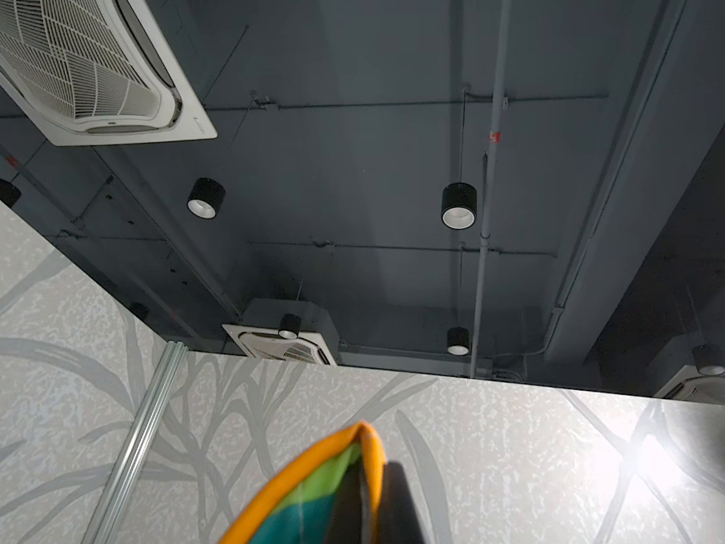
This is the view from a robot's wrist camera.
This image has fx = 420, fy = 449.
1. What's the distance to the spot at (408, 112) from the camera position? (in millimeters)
2700 mm
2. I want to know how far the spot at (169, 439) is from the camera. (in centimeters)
82 cm
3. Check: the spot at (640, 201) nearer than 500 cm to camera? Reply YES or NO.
YES
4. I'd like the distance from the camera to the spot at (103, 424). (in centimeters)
75 cm
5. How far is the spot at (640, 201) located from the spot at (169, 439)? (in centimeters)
249 cm
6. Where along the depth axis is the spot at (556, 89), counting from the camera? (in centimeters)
239 cm
